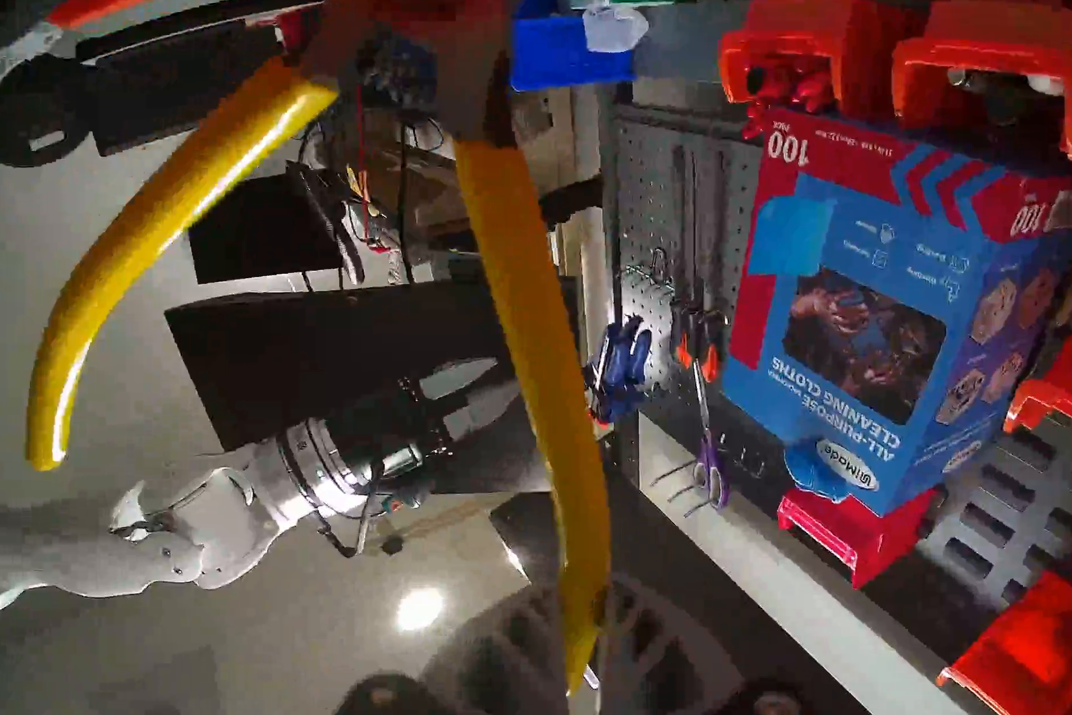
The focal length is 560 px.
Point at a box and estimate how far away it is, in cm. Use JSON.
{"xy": [902, 270], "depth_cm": 31.0}
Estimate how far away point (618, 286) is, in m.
0.947
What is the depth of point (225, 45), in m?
0.791
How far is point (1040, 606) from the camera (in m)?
0.427
